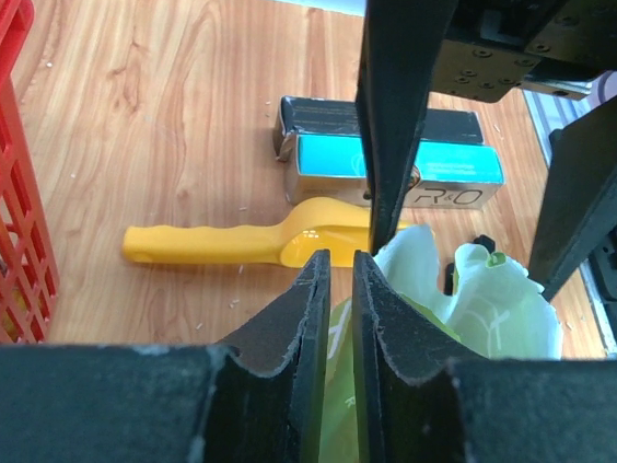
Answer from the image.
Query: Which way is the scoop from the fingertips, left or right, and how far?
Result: 1.3 cm to the left
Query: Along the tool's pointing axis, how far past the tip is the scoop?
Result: About 12.3 cm
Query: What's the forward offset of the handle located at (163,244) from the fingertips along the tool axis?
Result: About 10.8 cm
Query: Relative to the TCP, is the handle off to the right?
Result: No
